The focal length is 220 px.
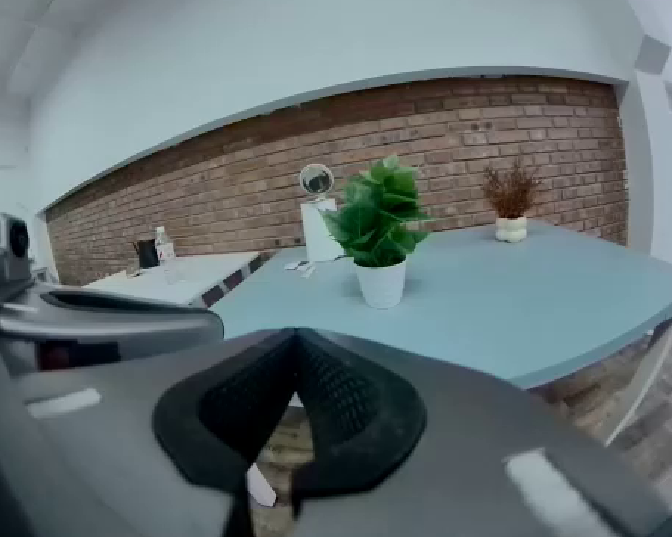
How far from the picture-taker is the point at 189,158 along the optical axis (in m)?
0.920

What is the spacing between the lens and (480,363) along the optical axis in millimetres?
278

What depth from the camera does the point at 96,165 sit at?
862mm

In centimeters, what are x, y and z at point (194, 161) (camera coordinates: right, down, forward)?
(-73.9, -54.4, 92.4)

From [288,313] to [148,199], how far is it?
128.5cm

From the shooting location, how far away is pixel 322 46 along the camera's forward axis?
0.598 metres

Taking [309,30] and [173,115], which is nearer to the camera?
[309,30]

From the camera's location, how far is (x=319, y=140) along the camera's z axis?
0.852 m

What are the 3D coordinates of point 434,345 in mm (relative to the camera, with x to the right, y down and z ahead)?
(148, 118, 330)

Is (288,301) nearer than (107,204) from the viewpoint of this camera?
Yes

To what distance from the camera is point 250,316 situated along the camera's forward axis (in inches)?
18.53

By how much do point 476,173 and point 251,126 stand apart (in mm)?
1034

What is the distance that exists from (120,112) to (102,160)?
359 millimetres

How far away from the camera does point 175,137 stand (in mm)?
785

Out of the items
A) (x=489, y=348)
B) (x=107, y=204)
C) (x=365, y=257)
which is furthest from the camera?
(x=107, y=204)

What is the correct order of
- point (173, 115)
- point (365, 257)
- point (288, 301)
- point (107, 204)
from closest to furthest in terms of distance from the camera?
point (365, 257) < point (288, 301) < point (173, 115) < point (107, 204)

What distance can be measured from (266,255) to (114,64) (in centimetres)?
161.0

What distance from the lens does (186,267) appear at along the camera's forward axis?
0.905m

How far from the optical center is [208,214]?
3.353ft

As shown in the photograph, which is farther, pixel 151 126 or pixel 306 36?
pixel 151 126

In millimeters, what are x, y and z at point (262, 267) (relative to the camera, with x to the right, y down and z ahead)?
(-264, 3, 779)

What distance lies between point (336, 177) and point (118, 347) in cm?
94.5

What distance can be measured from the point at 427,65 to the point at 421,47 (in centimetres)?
7.9
